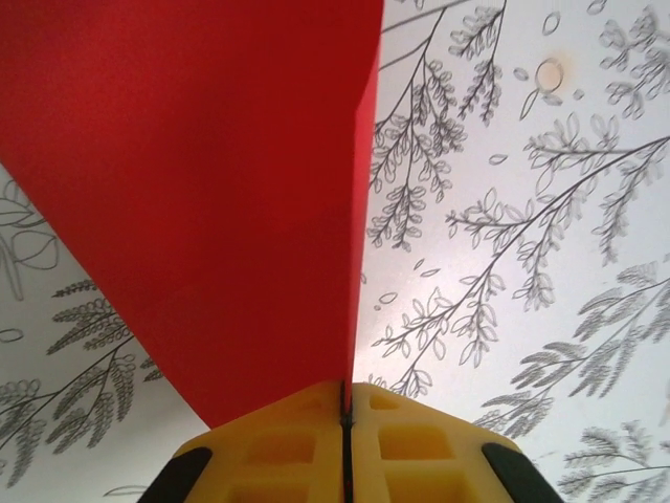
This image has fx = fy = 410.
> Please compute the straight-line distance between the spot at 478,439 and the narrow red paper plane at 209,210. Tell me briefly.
The spot at 478,439 and the narrow red paper plane at 209,210 are 2.8 in apart.
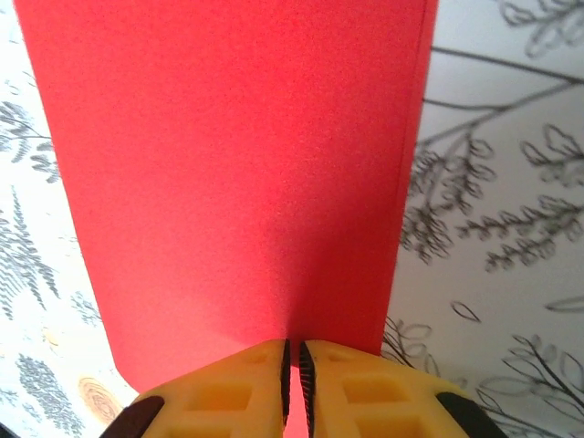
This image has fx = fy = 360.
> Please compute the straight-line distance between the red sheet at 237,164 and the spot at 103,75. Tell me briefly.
The red sheet at 237,164 and the spot at 103,75 are 1.7 in apart.
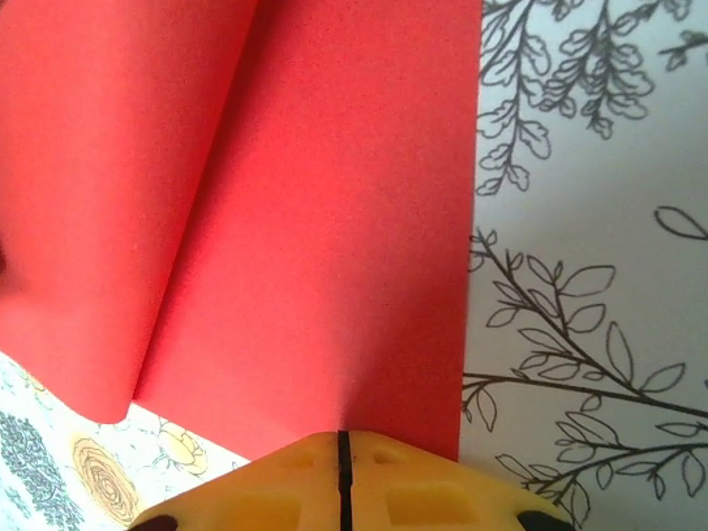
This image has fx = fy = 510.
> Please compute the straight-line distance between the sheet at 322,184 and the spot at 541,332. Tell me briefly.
The sheet at 322,184 and the spot at 541,332 are 1.4 in apart.
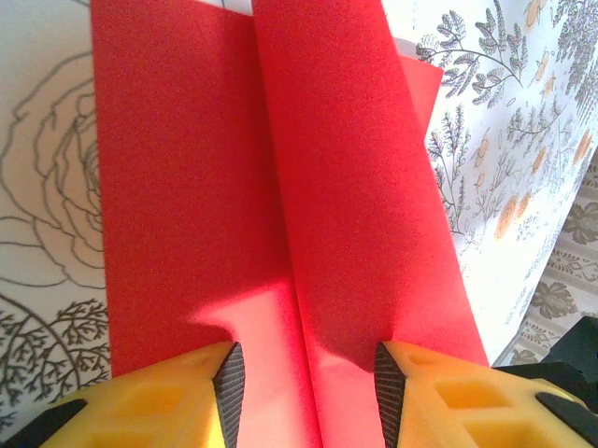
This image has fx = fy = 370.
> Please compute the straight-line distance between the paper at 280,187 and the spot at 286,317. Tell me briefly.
The paper at 280,187 and the spot at 286,317 are 1.5 in apart.
